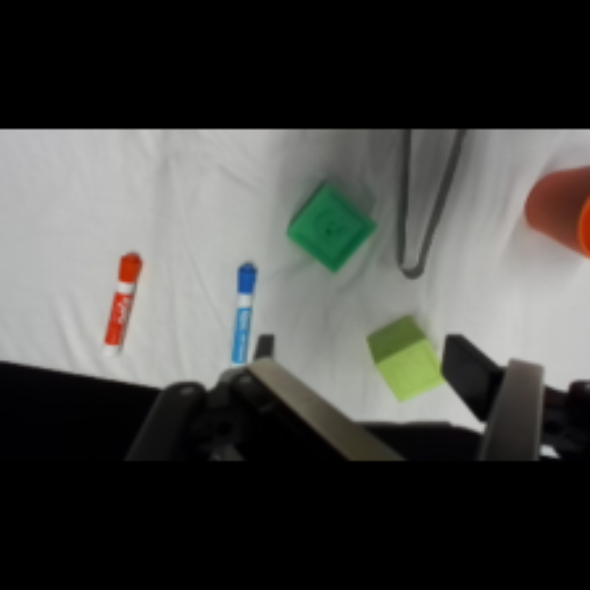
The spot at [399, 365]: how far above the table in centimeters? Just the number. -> 4.8
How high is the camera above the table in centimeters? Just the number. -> 32.3
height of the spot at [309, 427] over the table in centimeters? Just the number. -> 26.0
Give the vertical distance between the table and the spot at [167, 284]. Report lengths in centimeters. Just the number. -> 0.0
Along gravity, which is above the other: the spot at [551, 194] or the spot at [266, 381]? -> spot at [266, 381]
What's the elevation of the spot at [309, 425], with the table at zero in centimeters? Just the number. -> 26.0
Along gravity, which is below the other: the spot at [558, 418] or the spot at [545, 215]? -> spot at [545, 215]
